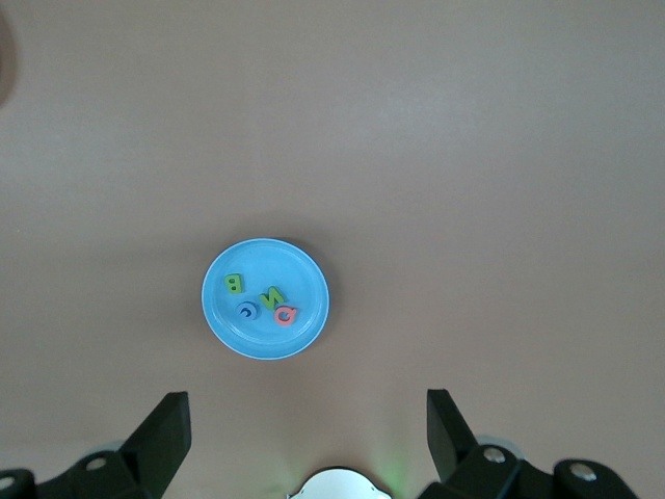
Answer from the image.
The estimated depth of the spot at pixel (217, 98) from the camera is 0.588 m.
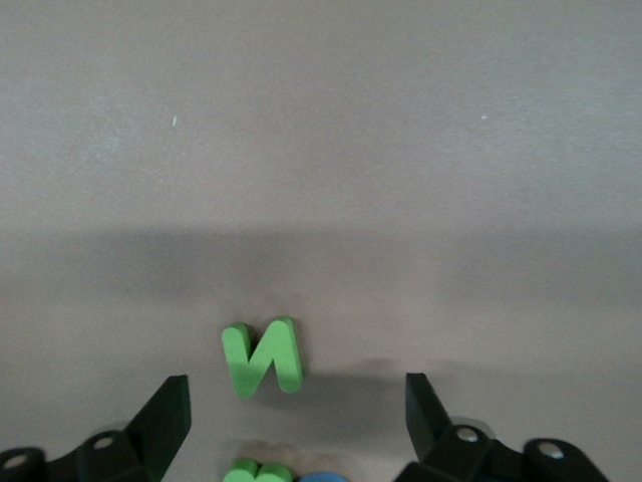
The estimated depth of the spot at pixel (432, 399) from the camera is 0.127 m.
